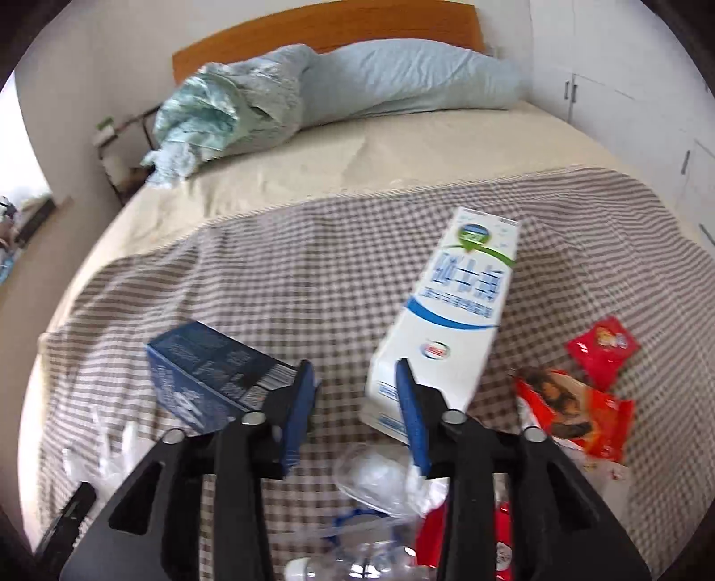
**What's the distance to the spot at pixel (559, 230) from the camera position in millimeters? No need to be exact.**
318 mm

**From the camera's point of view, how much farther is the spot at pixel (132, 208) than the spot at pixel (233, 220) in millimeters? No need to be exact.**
198 mm

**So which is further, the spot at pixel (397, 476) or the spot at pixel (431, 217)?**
the spot at pixel (431, 217)

